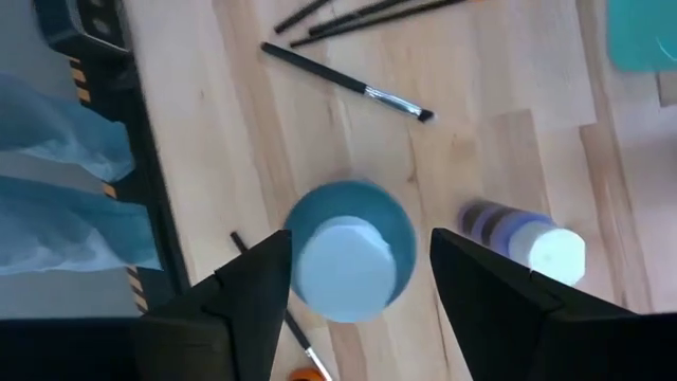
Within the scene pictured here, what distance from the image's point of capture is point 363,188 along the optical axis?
0.12 metres

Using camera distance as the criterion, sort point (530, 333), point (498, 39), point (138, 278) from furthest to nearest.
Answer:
point (138, 278)
point (498, 39)
point (530, 333)

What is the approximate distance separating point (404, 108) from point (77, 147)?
3.002 ft

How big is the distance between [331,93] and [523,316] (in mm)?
212

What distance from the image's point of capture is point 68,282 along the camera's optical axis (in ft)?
3.85

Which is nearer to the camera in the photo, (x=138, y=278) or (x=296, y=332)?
(x=296, y=332)

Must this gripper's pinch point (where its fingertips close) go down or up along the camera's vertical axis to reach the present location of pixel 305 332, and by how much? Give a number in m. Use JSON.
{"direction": "down", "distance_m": 0.093}

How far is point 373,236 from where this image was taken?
9.2cm

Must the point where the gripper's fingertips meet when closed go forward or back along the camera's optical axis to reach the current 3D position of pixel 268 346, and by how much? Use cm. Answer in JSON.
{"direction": "back", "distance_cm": 2.7}

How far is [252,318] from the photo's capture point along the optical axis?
0.07 meters

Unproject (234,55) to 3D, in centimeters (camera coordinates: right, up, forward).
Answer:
(-7.6, 9.7, 25.2)

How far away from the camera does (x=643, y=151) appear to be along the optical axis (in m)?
0.24

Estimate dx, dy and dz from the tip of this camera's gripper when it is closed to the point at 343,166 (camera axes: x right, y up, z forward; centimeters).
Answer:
(-0.6, 3.4, 14.4)

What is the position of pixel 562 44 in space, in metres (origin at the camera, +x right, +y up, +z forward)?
(0.160, 0.101, 0.240)

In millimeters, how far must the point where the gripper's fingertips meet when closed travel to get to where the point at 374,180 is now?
147

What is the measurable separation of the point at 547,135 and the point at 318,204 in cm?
20.8

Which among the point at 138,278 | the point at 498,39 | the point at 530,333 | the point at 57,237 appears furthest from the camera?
the point at 138,278

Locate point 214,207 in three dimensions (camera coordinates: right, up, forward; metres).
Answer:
(-0.093, -0.016, 0.260)

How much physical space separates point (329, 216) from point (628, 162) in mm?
252

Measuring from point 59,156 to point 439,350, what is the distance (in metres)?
0.97

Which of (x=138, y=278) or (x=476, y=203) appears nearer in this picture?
(x=476, y=203)

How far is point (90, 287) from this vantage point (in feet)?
3.84

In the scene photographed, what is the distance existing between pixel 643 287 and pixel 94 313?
4.790 ft

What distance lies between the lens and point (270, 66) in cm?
25.1

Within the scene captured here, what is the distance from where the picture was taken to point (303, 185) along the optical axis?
0.26 metres

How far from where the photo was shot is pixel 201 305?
0.198 ft

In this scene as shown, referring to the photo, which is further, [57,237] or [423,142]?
[57,237]
